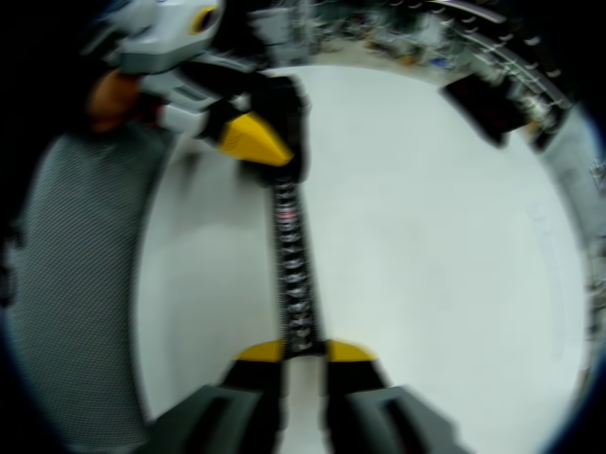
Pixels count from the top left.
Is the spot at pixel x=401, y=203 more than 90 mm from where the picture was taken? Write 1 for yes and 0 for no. 1
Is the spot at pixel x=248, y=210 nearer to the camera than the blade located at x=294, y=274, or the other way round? The blade located at x=294, y=274 is closest.
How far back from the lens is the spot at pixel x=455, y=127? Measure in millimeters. About 243 mm from the camera.
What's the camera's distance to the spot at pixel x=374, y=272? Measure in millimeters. Close to 143 mm.
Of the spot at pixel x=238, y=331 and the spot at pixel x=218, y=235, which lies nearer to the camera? The spot at pixel x=238, y=331 is closest.
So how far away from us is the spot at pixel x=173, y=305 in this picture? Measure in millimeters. I'd estimate 132 mm.
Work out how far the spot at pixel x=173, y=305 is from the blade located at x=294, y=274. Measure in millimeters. Estimated: 105 mm.
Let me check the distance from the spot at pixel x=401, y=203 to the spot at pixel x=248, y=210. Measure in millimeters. Roughly 137 mm in a straight line.
